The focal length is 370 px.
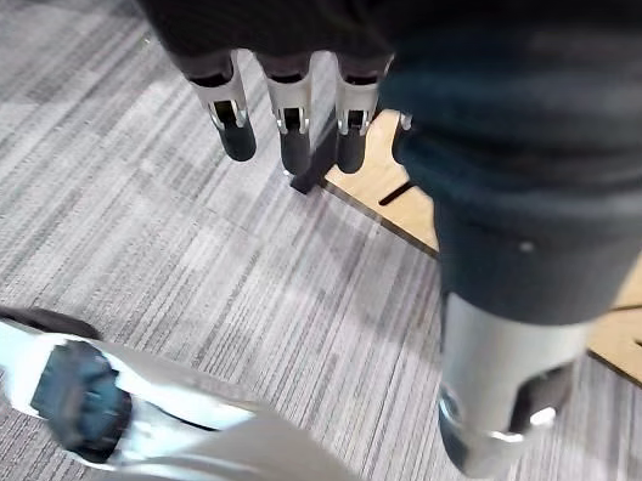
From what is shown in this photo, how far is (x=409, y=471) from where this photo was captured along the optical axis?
698mm

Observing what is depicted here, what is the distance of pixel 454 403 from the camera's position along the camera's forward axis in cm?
8.5

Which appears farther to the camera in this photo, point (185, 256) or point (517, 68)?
point (185, 256)

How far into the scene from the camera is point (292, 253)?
750 mm

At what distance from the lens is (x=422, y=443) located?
72.3cm

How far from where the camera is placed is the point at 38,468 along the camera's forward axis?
1.783 ft

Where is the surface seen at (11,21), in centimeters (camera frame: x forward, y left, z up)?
(72.3, 57.5, 40.7)

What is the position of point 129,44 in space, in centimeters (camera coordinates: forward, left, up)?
(78.6, 38.7, 39.7)

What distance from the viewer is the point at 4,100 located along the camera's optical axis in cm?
67.7

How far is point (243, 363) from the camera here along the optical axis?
0.659 metres

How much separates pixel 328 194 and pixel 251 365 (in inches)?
15.26

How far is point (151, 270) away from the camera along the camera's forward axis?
2.167 feet

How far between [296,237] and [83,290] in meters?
0.378

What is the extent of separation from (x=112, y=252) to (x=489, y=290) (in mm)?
702

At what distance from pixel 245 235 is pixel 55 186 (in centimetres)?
32.5

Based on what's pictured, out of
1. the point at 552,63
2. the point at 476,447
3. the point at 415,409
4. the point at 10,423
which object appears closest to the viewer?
the point at 552,63

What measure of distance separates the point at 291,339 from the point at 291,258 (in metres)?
0.161

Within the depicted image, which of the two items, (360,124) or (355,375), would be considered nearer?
(360,124)

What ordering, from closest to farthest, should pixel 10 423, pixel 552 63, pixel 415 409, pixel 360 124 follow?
pixel 552 63
pixel 360 124
pixel 10 423
pixel 415 409

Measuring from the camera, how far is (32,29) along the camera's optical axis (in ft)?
2.398

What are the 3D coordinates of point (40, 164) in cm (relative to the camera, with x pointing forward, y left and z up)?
(66.3, 48.1, 13.0)

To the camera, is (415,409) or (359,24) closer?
(359,24)

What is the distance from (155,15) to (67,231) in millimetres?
690
